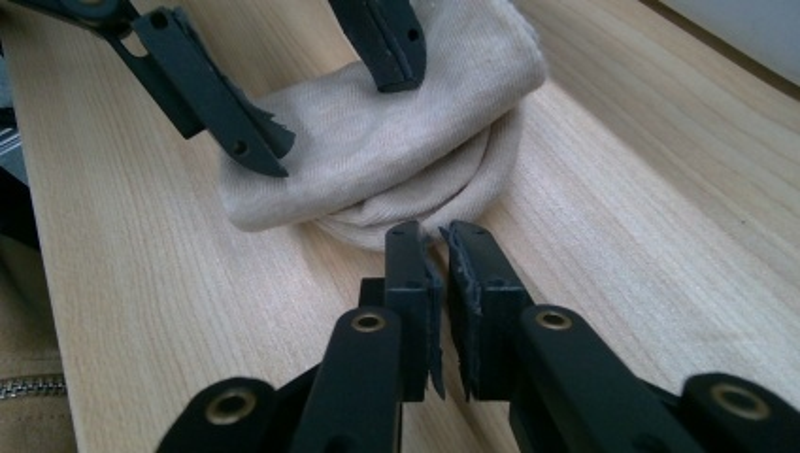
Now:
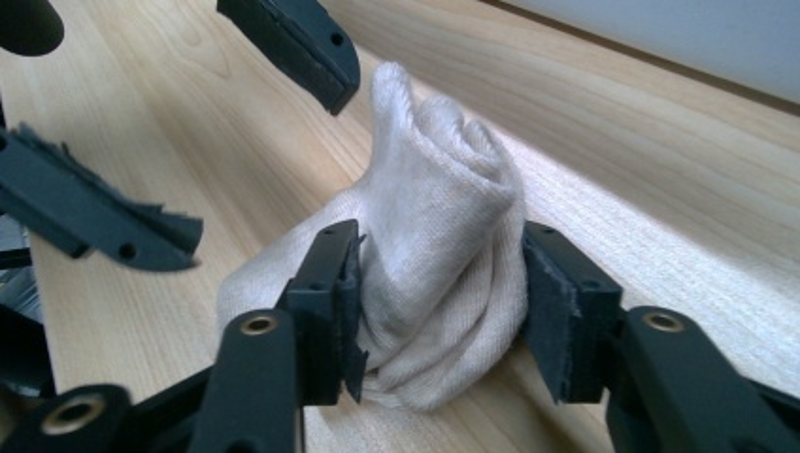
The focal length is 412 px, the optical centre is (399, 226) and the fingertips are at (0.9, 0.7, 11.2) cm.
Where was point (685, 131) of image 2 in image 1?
[665, 73]
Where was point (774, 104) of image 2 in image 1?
[743, 64]
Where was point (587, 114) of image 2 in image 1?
[587, 43]
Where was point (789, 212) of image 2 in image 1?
[726, 152]
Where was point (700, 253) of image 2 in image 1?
[649, 172]
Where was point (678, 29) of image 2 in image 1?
out of view
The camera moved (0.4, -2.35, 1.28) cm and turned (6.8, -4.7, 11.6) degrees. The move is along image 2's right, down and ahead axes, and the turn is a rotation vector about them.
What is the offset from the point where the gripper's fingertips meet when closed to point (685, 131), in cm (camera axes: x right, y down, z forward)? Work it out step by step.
In image 1: (665, 73)
Lens distortion: small
Corrected for the turn = (665, 73) rotated by (-6.8, 4.7, -11.6) degrees = (669, 66)
Shift in y = 66 − 131 = -65 px
Pixels from centre = 66 − 226 = -160 px
Depth = (focal length × move down − pixels from centre × move ahead) ÷ shift = (412 × (-2.35) − (-160) × 1.28) ÷ (-65) = (-968.2 − (-204.8)) ÷ (-65) = -763.4 ÷ (-65) = 11.7 cm
Right of the camera = (x − centre x) × depth ÷ focal length = (685 − 399) × 11.7 ÷ 412 = 8.1 cm
Down from the camera = (y − centre y) × depth ÷ focal length = (131 − 226) × 11.7 ÷ 412 = -2.7 cm
From the fingertips = (right, down, depth) − fingertips = (8.1, -2.7, 11.7) − (0.9, 0.7, 11.2) = (7.2, -3.4, 0.5) cm
Is that point where the fingertips would close? no
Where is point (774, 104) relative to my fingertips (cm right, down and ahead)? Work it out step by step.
In image 1: (743, 64)
Lens distortion: small
Corrected for the turn = (743, 64) rotated by (-6.8, 4.7, -11.6) degrees = (748, 39)
Shift in y = 39 − 104 = -65 px
Pixels from centre = 39 − 226 = -187 px
Depth = (focal length × move down − pixels from centre × move ahead) ÷ shift = (412 × (-2.35) − (-187) × 1.28) ÷ (-65) = (-968.2 − (-239.36)) ÷ (-65) = -728.84 ÷ (-65) = 11.2 cm
Right of the camera = (x − centre x) × depth ÷ focal length = (774 − 399) × 11.2 ÷ 412 = 10.2 cm
Down from the camera = (y − centre y) × depth ÷ focal length = (104 − 226) × 11.2 ÷ 412 = -3.3 cm
From the fingertips = (right, down, depth) − fingertips = (10.2, -3.3, 11.2) − (0.9, 0.7, 11.2) = (9.3, -4.0, 0.0) cm
Is that point where the fingertips would close? no
